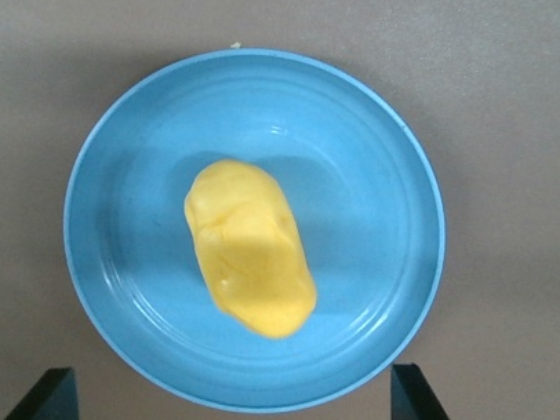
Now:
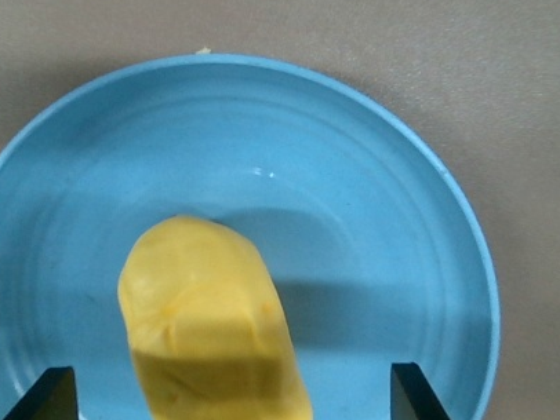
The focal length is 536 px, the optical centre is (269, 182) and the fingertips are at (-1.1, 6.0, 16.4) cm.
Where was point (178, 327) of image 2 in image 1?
[228, 229]
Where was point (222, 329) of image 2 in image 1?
[256, 230]
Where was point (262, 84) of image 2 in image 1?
[278, 68]
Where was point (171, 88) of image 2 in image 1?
[213, 72]
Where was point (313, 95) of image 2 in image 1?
[315, 75]
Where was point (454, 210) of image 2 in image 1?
[413, 153]
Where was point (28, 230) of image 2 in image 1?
[113, 176]
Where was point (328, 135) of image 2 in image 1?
[326, 103]
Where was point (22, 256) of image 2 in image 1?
[110, 194]
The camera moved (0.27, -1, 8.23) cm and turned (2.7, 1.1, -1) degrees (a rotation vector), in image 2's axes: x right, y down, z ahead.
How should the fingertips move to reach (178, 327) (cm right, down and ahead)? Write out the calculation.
Same point in image 1: (228, 229)
Lens distortion: small
With the camera's turn undone = (228, 229) rotated by (-2.7, -1.1, 1) degrees = (216, 254)
Shift in y = 254 - 327 = -73 px
Pixels from centre = 254 - 182 = 72 px
Depth = (focal length * move down - pixels from centre * move ahead) / shift = (536 * (-1) - 72 * 8.23) / (-73) = (-536 - 592.56) / (-73) = -1128.56 / (-73) = 15.5 cm
Right of the camera = (x - centre x) * depth / focal length = (178 - 269) * 15.5 / 536 = -2.6 cm
Down from the camera = (y - centre y) * depth / focal length = (327 - 182) * 15.5 / 536 = 4.2 cm
Offset = (right, down, depth) - fingertips = (-2.6, 4.2, 15.5) - (-1.1, 6.0, 16.4) = (-1.5, -1.8, -0.9) cm
Between the fingers? no
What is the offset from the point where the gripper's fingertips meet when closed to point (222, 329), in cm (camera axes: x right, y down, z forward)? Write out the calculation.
Same point in image 1: (256, 230)
Lens distortion: small
With the camera's turn undone = (256, 230) rotated by (-2.7, -1.1, 1) degrees = (245, 255)
Shift in y = 255 - 329 = -74 px
Pixels from centre = 255 - 182 = 73 px
Depth = (focal length * move down - pixels from centre * move ahead) / shift = (536 * (-1) - 73 * 8.23) / (-74) = (-536 - 600.79) / (-74) = -1136.79 / (-74) = 15.4 cm
Right of the camera = (x - centre x) * depth / focal length = (222 - 269) * 15.4 / 536 = -1.4 cm
Down from the camera = (y - centre y) * depth / focal length = (329 - 182) * 15.4 / 536 = 4.2 cm
Offset = (right, down, depth) - fingertips = (-1.4, 4.2, 15.4) - (-1.1, 6.0, 16.4) = (-0.3, -1.8, -1.0) cm
Between the fingers? no
